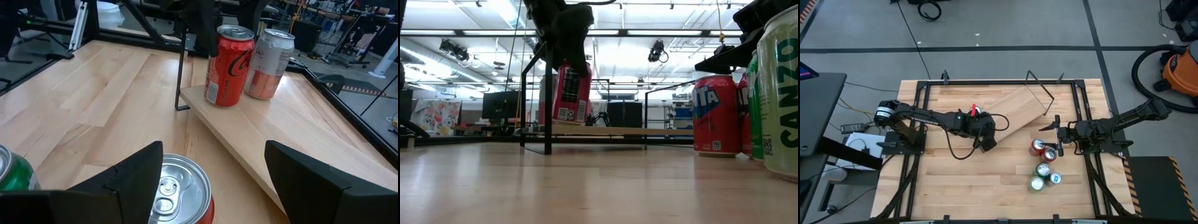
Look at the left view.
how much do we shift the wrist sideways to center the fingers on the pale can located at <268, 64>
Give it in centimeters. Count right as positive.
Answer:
11.4
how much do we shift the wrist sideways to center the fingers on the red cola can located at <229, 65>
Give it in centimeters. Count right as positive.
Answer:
3.6
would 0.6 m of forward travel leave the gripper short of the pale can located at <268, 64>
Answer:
No.
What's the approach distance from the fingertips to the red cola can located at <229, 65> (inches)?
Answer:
8.6
